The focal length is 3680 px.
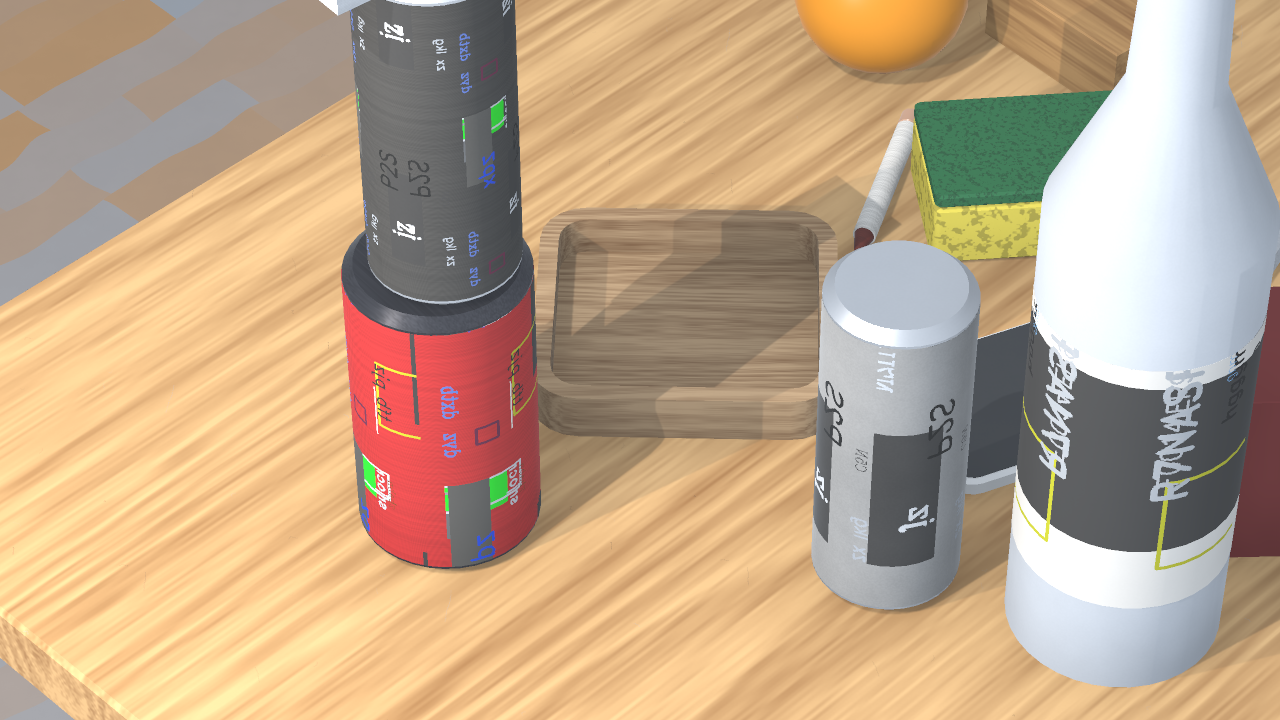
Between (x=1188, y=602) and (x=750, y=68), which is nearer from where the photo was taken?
(x=1188, y=602)

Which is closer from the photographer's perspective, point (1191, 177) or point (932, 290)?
point (1191, 177)

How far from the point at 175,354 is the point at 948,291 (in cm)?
33.1

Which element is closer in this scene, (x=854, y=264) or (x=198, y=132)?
(x=854, y=264)

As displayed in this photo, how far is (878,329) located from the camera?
121.2 centimetres

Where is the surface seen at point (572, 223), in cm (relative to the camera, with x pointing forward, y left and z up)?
(142.7, 2.6, 5.3)

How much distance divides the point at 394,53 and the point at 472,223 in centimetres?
7.5

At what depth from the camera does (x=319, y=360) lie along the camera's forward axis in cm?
139.8

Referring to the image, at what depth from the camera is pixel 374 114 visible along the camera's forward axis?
1.188 m

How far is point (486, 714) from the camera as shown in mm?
1267

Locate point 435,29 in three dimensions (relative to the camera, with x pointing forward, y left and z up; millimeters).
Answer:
(1154, 64, 104)

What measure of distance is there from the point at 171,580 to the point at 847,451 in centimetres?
25.1

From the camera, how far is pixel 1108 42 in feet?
4.877

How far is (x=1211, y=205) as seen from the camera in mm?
1141

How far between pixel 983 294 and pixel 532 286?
0.239 m

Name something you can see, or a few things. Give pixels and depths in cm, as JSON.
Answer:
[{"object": "tray", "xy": [681, 322], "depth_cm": 140.9}, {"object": "pen", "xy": [885, 182], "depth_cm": 145.9}]

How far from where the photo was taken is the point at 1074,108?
4.764ft

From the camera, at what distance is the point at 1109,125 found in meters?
1.145
